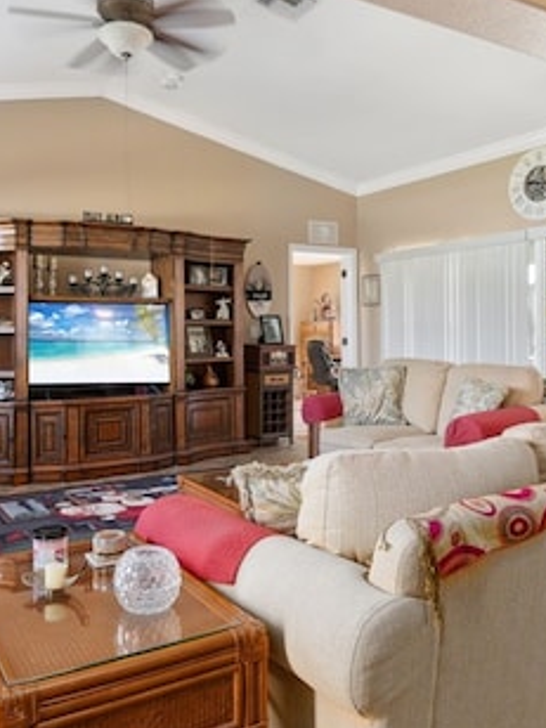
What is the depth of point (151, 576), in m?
1.43
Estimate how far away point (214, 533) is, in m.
1.69
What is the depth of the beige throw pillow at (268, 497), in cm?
192.0
